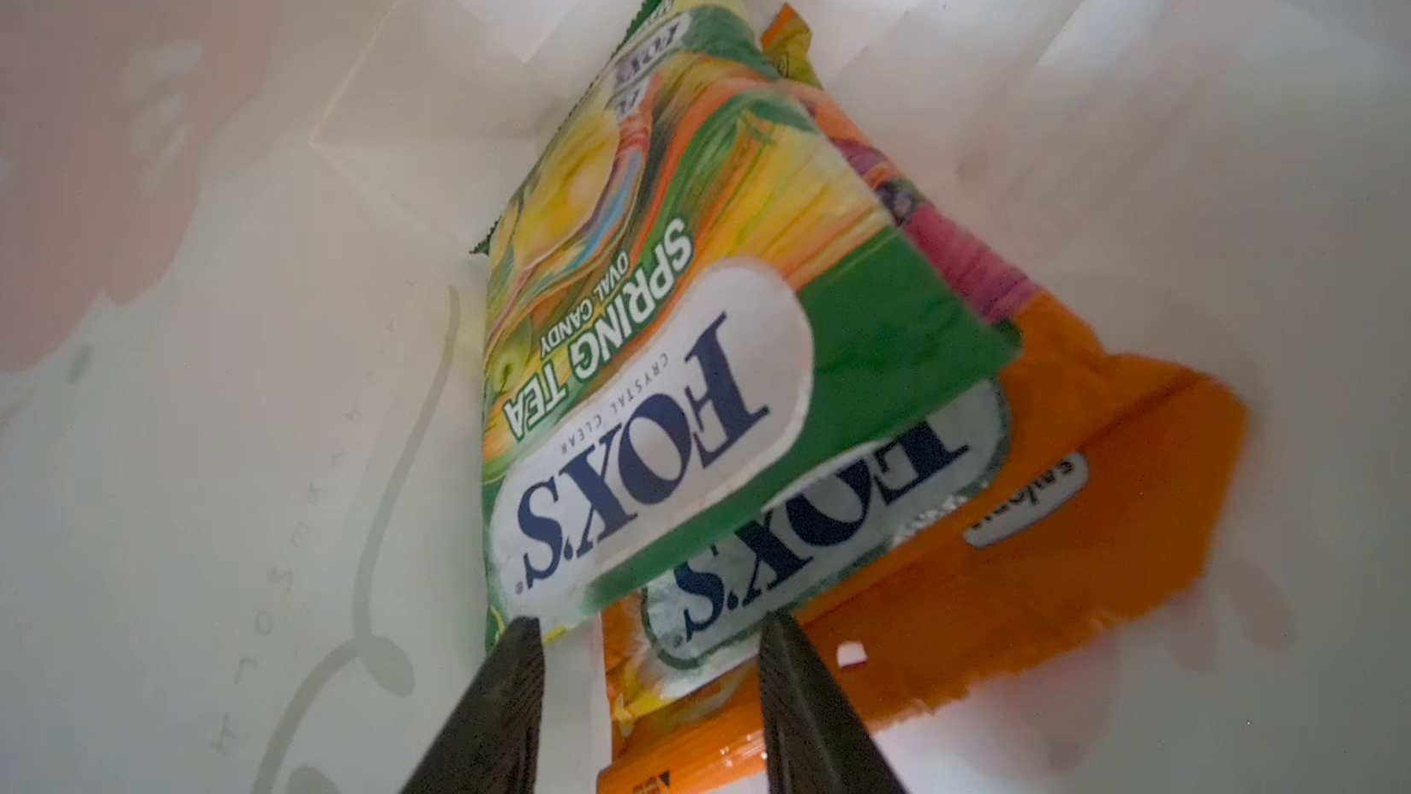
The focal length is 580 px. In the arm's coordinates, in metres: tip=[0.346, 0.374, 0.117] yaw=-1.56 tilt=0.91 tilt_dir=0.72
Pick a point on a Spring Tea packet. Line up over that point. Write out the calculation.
Spring Tea packet: pixel (726, 331)
Spot straight below the gripper: (776, 587)
Gap right in the image ≈ 0.007 m (measured parallel to the ground, though from here the point appears left of the landing spot)
Gap up in the image ≈ 0.051 m
Image right, in the arm's axes = (cos(yaw), sin(yaw)) = (cos(-1.56), sin(-1.56)) = (0.011, -1.000)
Image up, in the arm's axes = (-sin(yaw), cos(yaw)) = (1.000, 0.011)
Move = gap right · image right + gap up · image up = 0.007 · (0.011, -1.000) + 0.051 · (1.000, 0.011) = (0.051, -0.006) m
Target = tip + move = (0.346, 0.374) + (0.051, -0.006) = (0.397, 0.368) m
Length of the move = √(0.051² + (-0.006)²) = 0.051 m
Lined up before the move (within 0.02 m)? 0.051 ≥ 0.02, so no
